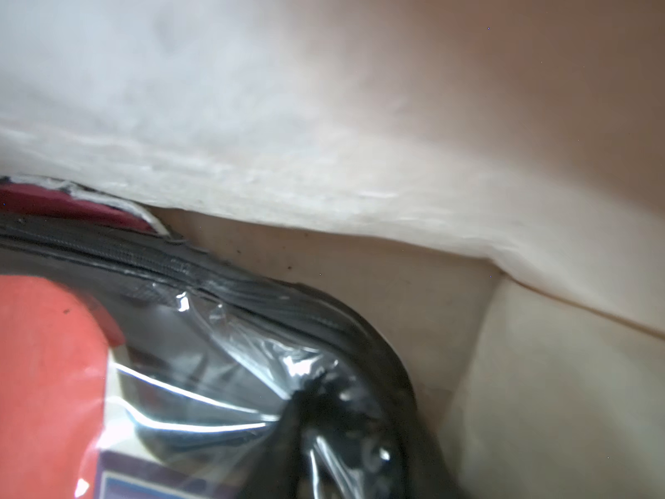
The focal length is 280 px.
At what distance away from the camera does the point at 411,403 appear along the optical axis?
8.7 cm

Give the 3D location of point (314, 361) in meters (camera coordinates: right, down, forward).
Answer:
(-0.006, 0.036, 0.098)

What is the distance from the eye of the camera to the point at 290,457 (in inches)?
2.62

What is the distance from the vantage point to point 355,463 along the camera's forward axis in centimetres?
8.2

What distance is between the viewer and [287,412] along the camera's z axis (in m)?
0.081

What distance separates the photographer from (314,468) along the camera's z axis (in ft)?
0.296

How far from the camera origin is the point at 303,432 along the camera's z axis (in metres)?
0.077

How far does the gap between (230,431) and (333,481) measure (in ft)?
0.181

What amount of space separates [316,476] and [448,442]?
0.202 ft

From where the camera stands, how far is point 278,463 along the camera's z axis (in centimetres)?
6.5

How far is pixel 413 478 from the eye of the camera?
0.063 m

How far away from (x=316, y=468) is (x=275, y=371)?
0.033 m

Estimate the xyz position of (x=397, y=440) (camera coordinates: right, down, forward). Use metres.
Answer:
(0.019, 0.051, 0.079)

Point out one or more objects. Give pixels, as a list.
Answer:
- black-edged case (262, 310)
